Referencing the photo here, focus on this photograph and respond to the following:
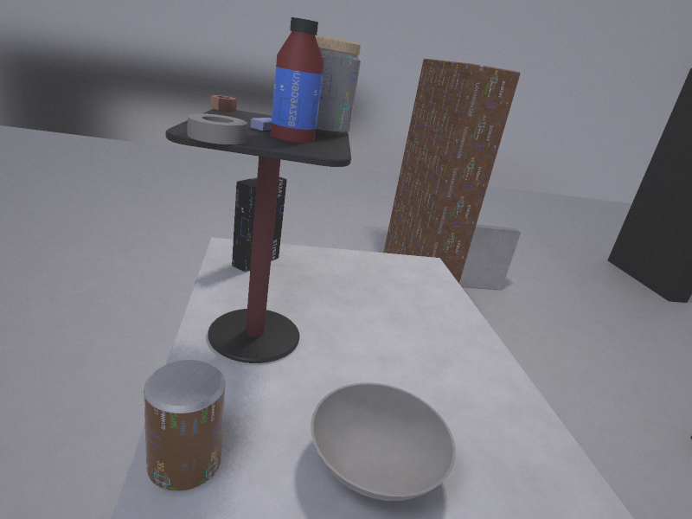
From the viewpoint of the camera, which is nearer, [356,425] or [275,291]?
[356,425]

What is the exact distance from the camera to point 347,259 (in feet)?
3.347

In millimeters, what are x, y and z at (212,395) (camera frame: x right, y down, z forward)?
(-125, 127, 424)

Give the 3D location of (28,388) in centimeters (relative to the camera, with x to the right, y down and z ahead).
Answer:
(-102.9, 41.9, 146.6)

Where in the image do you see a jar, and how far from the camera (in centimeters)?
(337, 85), 57.8 centimeters

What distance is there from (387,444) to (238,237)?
1.624ft

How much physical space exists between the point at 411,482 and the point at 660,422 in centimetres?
182.1

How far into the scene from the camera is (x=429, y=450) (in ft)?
1.725

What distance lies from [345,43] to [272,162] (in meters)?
0.172

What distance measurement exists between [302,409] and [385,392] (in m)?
0.108

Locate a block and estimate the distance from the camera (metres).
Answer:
(261, 124), 0.550 metres

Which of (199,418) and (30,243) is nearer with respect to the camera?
(199,418)

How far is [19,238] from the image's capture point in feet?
7.795

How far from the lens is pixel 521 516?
1.590ft

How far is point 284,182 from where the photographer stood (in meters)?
0.896

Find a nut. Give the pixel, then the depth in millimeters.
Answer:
[223,103], 648 millimeters

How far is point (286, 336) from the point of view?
0.704m

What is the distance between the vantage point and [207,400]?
0.418 meters

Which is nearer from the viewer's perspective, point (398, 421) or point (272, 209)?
point (398, 421)

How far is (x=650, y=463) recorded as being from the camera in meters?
1.597
